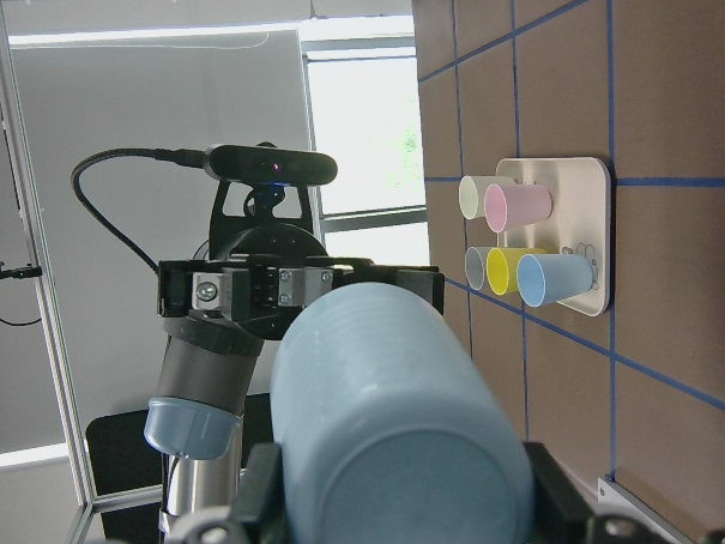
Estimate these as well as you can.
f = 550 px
Q1. What's the camera depth reading for pixel x=251, y=237 (cm)? Use a full sentence.
A1. Relative to the camera, pixel x=251, y=237 sits at a depth of 33.4 cm.

Q2. What's the camera depth reading for pixel x=399, y=487 (cm)? Use a full sentence.
A2. Relative to the camera, pixel x=399, y=487 sits at a depth of 12.0 cm.

Q3. What's the camera depth reading for pixel x=191, y=535 (cm)? Use a full sentence.
A3. Relative to the camera, pixel x=191, y=535 sits at a depth of 10.8 cm.

Q4. What's the camera depth reading for pixel x=547, y=66 (cm)? Use a full sentence.
A4. Relative to the camera, pixel x=547, y=66 sits at a depth of 82.7 cm.

Q5. What's the camera depth reading for pixel x=578, y=168 (cm)? Use a full sentence.
A5. Relative to the camera, pixel x=578, y=168 sits at a depth of 78.3 cm.

Q6. What's the camera depth reading for pixel x=338, y=348 (cm)? Use a full sentence.
A6. Relative to the camera, pixel x=338, y=348 sits at a depth of 15.1 cm.

